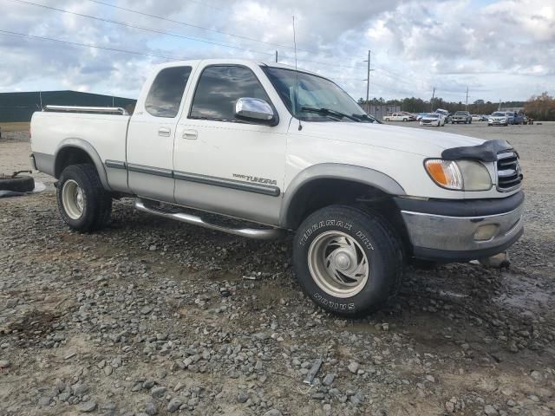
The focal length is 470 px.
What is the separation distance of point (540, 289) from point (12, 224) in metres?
6.21

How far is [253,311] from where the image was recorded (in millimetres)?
3799

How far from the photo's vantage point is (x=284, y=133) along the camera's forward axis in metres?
3.88

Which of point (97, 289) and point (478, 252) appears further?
point (97, 289)

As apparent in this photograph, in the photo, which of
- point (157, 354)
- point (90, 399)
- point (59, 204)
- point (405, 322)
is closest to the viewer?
point (90, 399)

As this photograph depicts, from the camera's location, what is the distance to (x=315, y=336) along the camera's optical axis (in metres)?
3.41

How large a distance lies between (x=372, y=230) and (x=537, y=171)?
1118 cm

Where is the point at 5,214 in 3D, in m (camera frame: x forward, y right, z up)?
(6.67, -3.87, -0.09)

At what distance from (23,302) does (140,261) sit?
1.27 meters

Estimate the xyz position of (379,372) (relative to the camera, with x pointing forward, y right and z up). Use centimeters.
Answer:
(296, 64, -104)

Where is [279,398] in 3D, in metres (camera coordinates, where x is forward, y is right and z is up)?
(2.69, 0.01, -1.09)

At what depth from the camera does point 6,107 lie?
3134cm

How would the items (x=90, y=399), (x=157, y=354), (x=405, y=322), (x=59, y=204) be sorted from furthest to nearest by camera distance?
1. (x=59, y=204)
2. (x=405, y=322)
3. (x=157, y=354)
4. (x=90, y=399)

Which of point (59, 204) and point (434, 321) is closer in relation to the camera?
point (434, 321)

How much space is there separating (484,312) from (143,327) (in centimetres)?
272

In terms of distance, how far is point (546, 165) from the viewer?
13.9 meters

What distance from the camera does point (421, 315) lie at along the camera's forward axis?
381 centimetres

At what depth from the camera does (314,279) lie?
3.77 metres

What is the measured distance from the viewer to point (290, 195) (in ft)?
12.4

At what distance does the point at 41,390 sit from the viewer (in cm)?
268

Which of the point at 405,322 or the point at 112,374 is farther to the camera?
the point at 405,322

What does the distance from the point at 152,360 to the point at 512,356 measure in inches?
94.8

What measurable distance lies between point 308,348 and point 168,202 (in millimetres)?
2367
